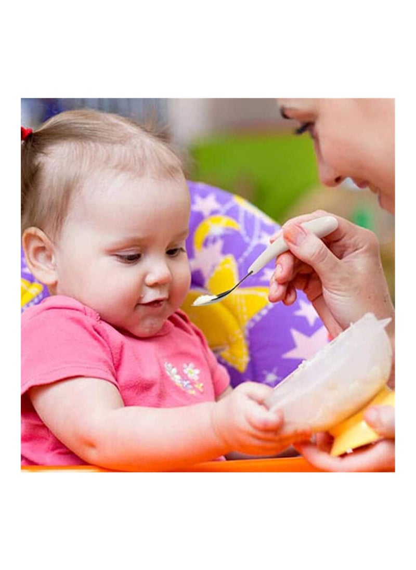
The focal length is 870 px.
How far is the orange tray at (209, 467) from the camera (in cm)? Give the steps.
Edges: (20, 467), (308, 463)
Actual size ≈ 30.6 cm
Apparent size = sqrt((308 - 20)^2 + (467 - 463)^2) = 288 px
Distance from the camera = focal length * actual size / apparent size = 870 * 30.6 / 288 = 92.4 cm
